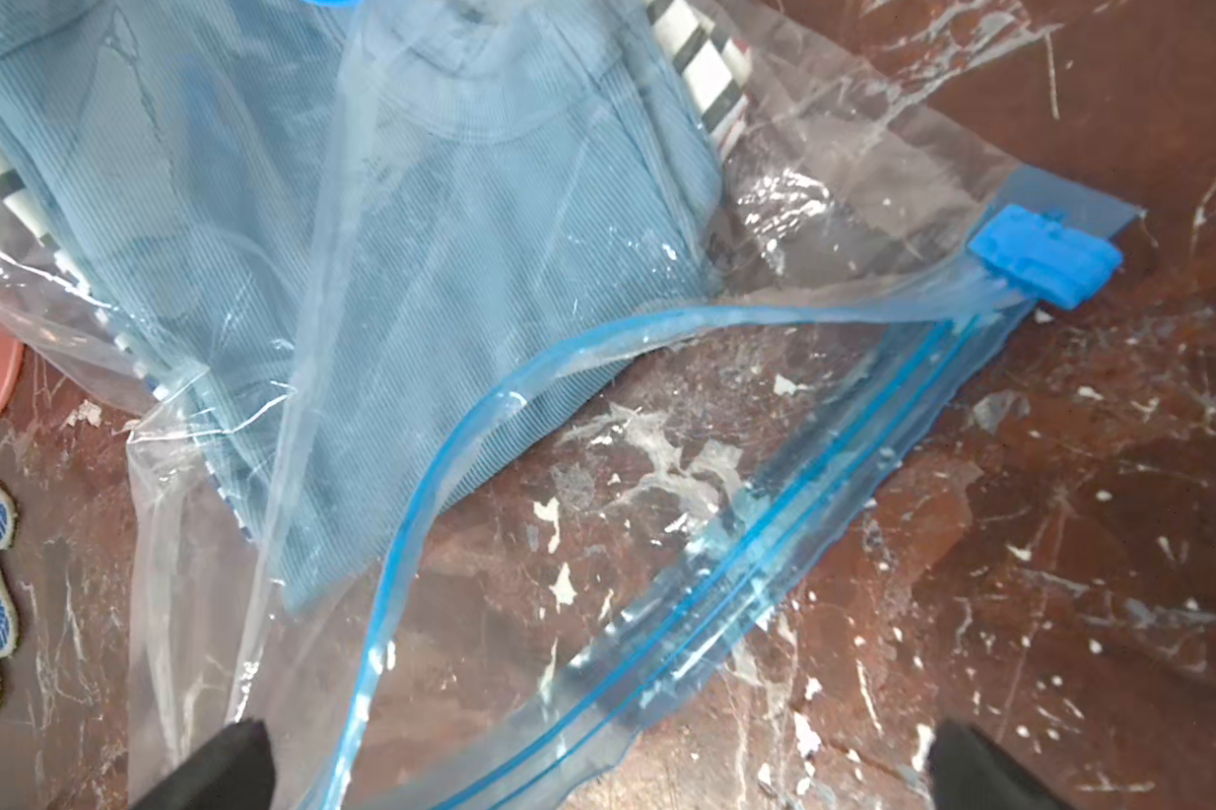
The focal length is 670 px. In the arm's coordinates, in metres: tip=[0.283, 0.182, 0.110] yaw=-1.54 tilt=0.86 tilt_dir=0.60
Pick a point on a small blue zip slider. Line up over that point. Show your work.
Small blue zip slider: pixel (1044, 256)
Where the gripper would land: (795, 653)
Gap right in the image ≈ 0.067 m
Gap up in the image ≈ 0.087 m
Image right, in the arm's axes = (cos(yaw), sin(yaw)) = (cos(-1.54), sin(-1.54)) = (0.031, -1.000)
Image up, in the arm's axes = (-sin(yaw), cos(yaw)) = (1.000, 0.031)
Move = gap right * image right + gap up * image up = 0.067 * (0.031, -1.000) + 0.087 * (1.000, 0.031) = (0.089, -0.064) m
Target = tip + move = (0.283, 0.182) + (0.089, -0.064) = (0.372, 0.118) m
Distance to move = sqrt(0.089^2 + (-0.064)^2) = 0.110 m
Lined up to begin with (within 0.02 m)? 0.110 >= 0.02, so no
